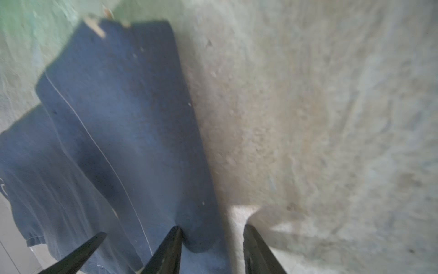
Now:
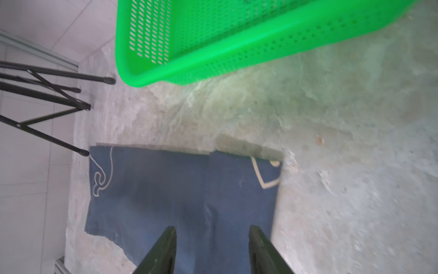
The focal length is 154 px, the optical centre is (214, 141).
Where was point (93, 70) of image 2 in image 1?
out of view
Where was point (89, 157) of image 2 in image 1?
out of view
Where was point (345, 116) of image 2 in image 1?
out of view
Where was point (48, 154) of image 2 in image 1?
out of view
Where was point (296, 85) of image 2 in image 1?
out of view
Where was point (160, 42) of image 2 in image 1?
out of view
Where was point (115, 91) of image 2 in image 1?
out of view
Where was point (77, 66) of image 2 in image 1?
out of view
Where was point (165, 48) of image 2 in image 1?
out of view
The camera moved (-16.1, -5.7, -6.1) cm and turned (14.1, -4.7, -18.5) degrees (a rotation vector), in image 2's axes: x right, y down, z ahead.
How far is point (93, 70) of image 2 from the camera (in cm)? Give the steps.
Match in image 1: out of view, so can't triangulate
Depth ≈ 54.8 cm
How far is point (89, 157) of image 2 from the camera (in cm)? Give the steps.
Match in image 1: out of view, so can't triangulate
Depth ≈ 50.3 cm
